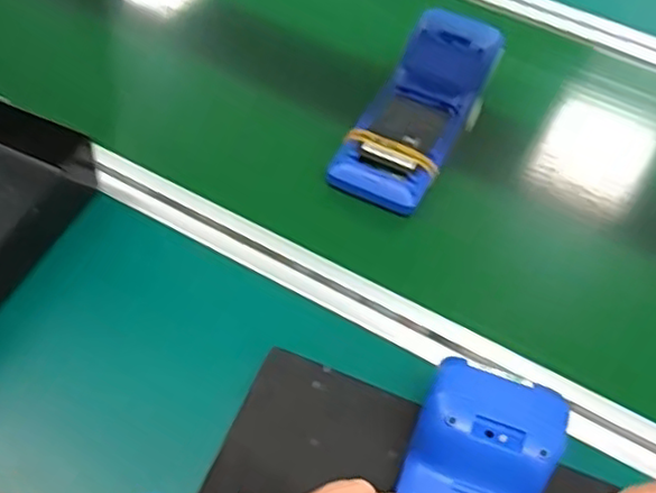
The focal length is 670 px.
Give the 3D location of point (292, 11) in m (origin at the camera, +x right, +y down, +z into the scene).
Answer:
(-0.088, -0.494, 1.544)

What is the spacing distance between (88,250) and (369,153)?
0.25 m

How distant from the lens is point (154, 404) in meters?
0.53

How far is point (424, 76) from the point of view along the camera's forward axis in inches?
26.40

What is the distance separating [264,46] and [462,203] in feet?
2.32

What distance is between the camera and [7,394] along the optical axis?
1.502 ft

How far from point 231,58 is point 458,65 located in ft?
3.00

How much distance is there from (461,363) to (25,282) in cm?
31.7

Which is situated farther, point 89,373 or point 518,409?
point 89,373

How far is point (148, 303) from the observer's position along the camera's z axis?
53.4 centimetres

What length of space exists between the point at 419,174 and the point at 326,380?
0.22 metres

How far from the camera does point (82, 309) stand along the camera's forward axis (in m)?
0.50

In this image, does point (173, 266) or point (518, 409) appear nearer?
point (518, 409)

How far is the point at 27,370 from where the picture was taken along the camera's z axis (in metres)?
0.47

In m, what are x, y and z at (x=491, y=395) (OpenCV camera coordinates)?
(0.096, 0.091, 0.406)

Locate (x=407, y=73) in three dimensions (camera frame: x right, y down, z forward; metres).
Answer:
(0.070, -0.157, 0.678)

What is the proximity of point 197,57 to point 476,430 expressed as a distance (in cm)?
120.1

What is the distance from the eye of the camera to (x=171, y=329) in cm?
54.2

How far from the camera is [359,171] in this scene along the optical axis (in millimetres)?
581

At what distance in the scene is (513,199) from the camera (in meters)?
2.06
